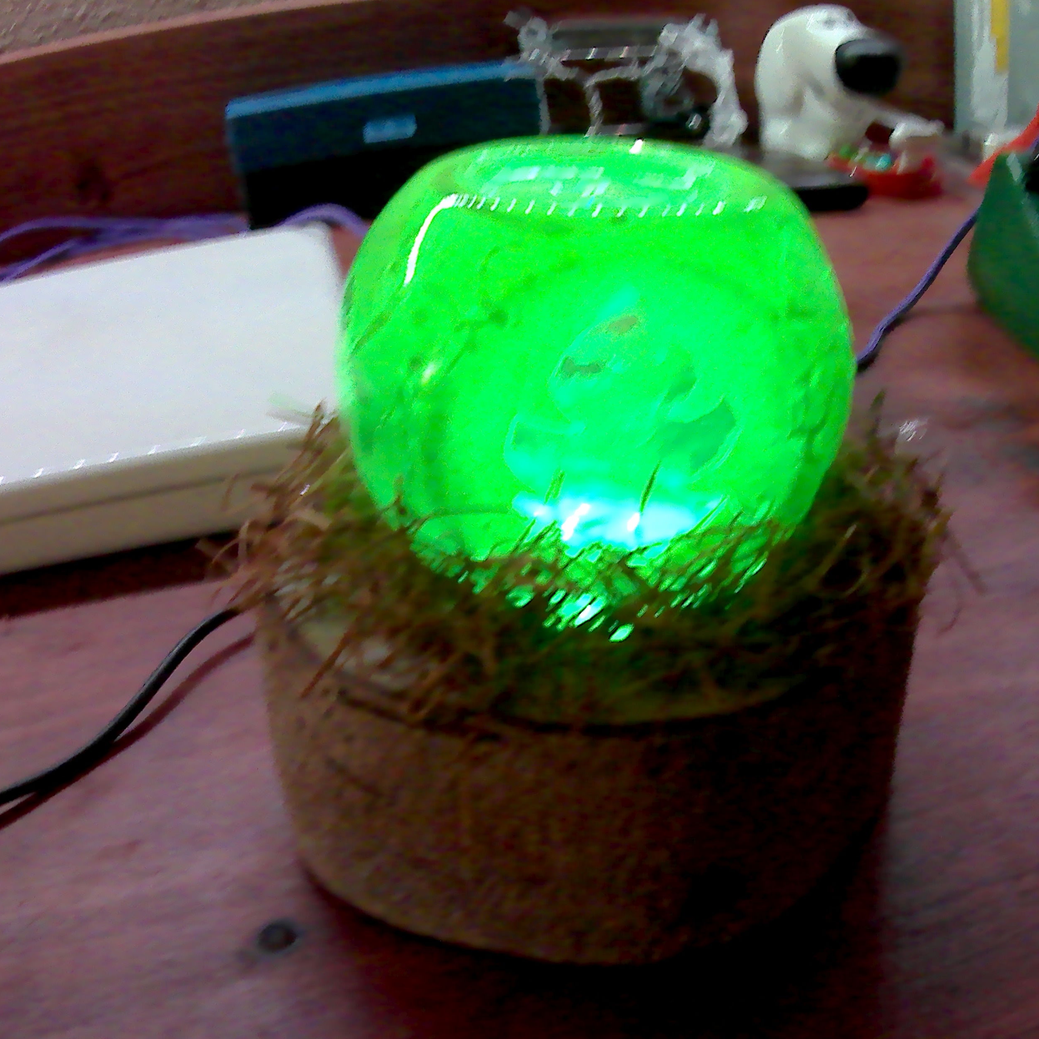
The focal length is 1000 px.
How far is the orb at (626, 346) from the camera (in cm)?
15.7
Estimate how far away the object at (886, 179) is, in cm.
46.7
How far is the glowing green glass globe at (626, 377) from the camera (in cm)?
15.7
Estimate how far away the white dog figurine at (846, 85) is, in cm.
50.5
